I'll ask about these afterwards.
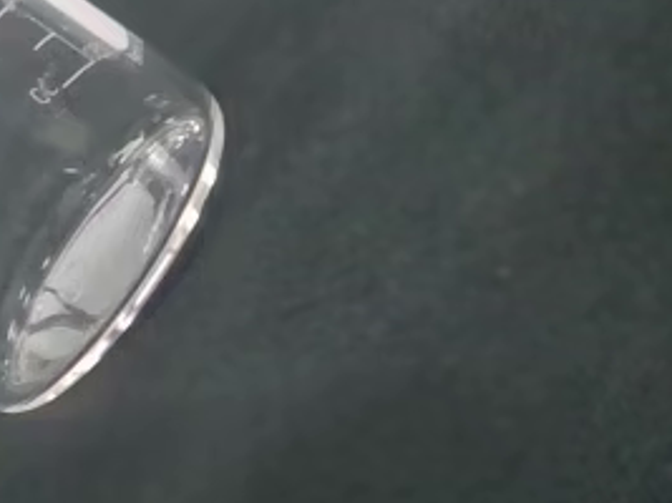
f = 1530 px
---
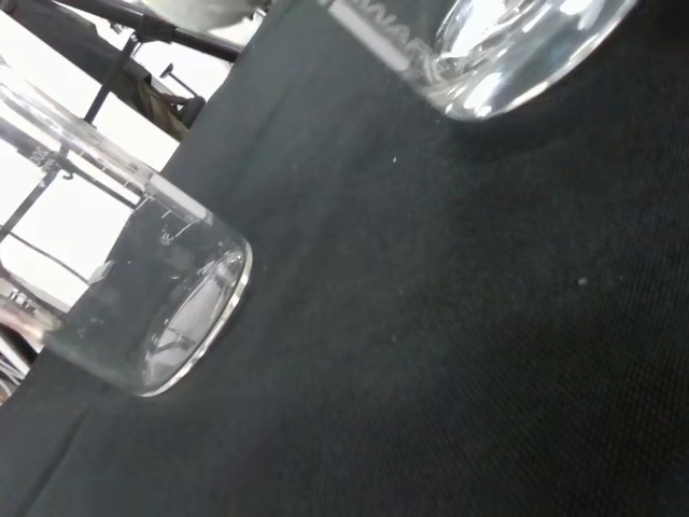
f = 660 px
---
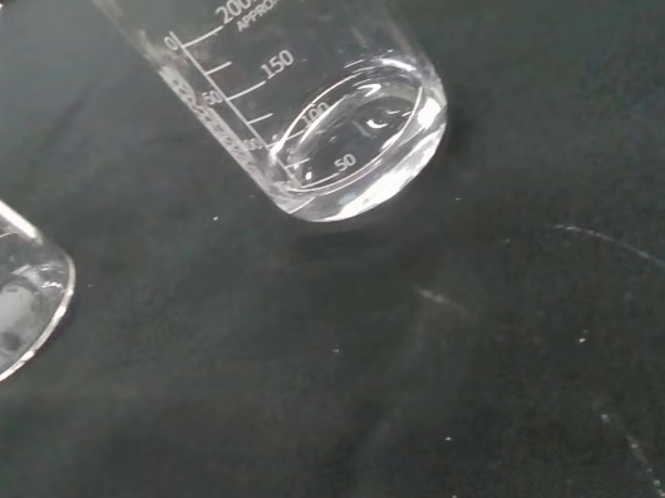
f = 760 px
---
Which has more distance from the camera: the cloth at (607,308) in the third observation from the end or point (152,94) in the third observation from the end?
point (152,94) in the third observation from the end
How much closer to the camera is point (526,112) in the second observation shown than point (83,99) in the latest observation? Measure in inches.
10.6 inches
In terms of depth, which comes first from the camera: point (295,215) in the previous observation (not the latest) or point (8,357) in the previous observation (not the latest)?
point (295,215) in the previous observation (not the latest)
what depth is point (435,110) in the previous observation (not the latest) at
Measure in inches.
around 7.0 inches
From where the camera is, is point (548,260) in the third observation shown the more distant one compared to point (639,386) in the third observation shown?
yep
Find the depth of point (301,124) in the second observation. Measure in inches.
around 11.2 inches
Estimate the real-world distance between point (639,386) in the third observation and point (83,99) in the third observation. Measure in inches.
around 13.3 inches
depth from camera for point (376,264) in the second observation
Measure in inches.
around 5.9 inches
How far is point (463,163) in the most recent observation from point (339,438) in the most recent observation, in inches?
around 3.4 inches
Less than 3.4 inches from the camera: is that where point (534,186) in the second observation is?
nope
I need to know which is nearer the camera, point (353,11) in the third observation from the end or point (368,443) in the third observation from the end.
point (368,443) in the third observation from the end
